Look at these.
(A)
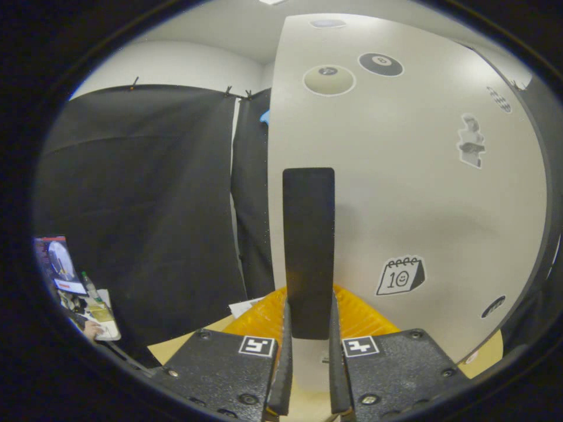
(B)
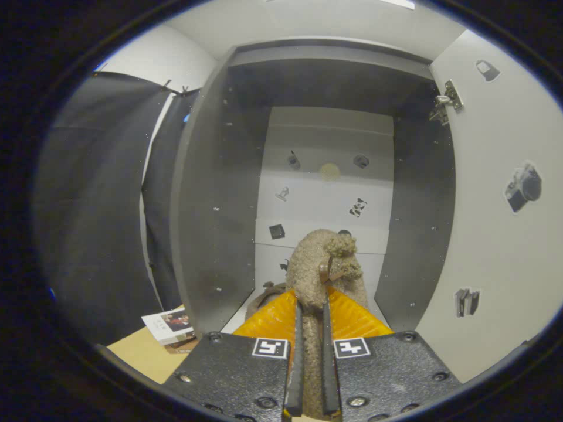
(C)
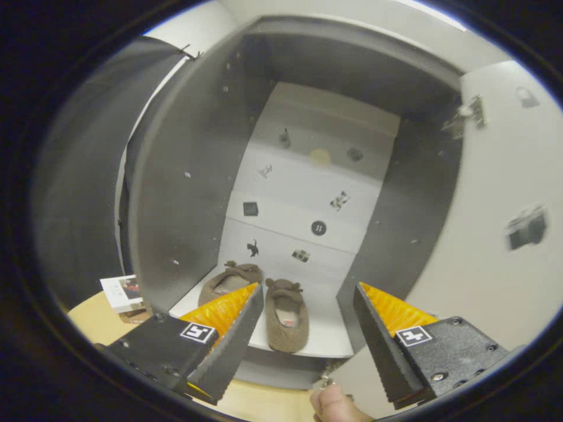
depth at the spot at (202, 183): 0.305 meters
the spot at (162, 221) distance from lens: 0.230 meters
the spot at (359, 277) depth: 0.358 meters
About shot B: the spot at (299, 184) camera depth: 0.441 meters
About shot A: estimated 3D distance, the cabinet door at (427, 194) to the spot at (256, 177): 1.007 meters
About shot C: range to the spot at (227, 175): 0.385 meters
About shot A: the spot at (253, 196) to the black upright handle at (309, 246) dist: 1.000 meters
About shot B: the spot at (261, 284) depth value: 0.474 meters
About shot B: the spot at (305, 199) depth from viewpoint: 0.441 meters
